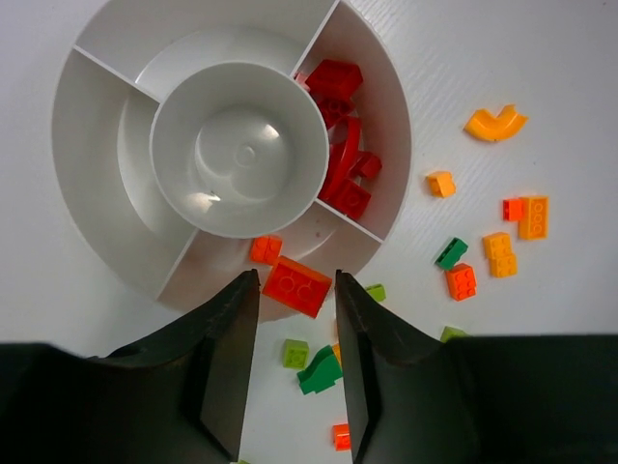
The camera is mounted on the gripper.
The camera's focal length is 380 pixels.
Is the statement that the central cup outsizes the small orange lego brick at (460, 277) in real life untrue?
[A] yes
[B] no
B

Select true or false: the small orange lego brick at (460, 277) is to the right of the central cup.
[A] false
[B] true
B

Setting something down next to the small orange lego brick at (460, 277) but not between the central cup and the small orange lego brick at (460, 277), which side of the small orange lego brick at (460, 277) should it go, left or right?
[A] left
[B] right
B

Would making a life-size cutout of the central cup as large as the small orange lego brick at (460, 277) really is require scaling it up?
[A] yes
[B] no
B

